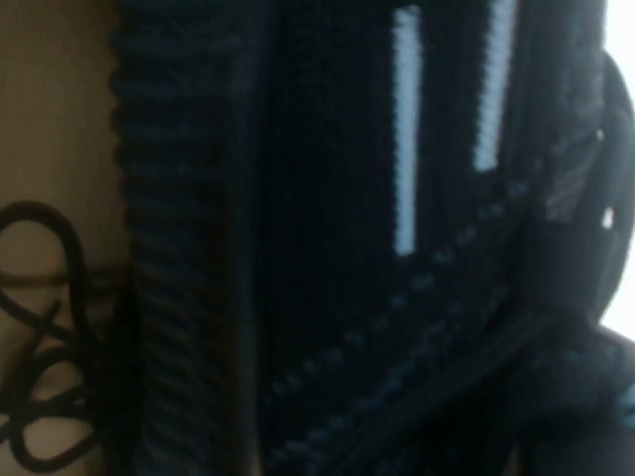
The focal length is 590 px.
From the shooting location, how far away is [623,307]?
40.7 centimetres

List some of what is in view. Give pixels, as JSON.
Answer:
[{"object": "loose laces", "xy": [40, 336]}]
